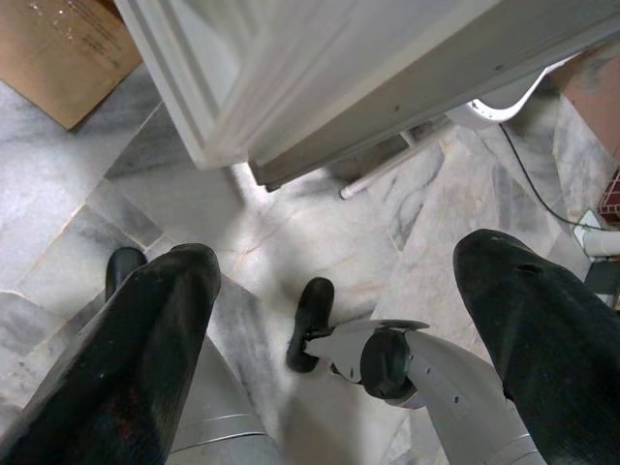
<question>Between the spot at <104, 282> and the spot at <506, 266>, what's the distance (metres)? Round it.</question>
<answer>0.67 m</answer>
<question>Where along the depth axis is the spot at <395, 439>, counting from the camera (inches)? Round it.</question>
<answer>33 in</answer>
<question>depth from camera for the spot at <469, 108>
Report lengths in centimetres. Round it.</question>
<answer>43 cm</answer>
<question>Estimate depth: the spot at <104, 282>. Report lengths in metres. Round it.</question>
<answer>0.63 m</answer>
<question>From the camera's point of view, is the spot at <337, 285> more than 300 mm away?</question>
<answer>yes</answer>
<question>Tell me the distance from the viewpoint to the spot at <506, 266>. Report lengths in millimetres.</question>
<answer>81 mm</answer>
